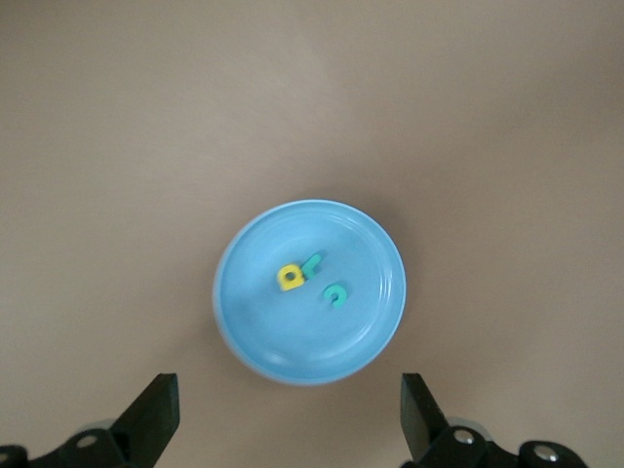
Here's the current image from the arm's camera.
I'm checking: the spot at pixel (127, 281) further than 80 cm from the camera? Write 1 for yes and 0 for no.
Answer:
0
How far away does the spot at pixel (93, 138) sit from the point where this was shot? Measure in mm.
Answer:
359 mm.
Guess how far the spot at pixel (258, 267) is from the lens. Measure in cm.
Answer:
39.5 cm.
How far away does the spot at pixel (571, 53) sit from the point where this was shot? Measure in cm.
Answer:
40.8 cm.
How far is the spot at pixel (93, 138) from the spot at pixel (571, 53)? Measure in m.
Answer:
0.506 m.
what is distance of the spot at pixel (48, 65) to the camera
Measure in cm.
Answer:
34.4 cm.
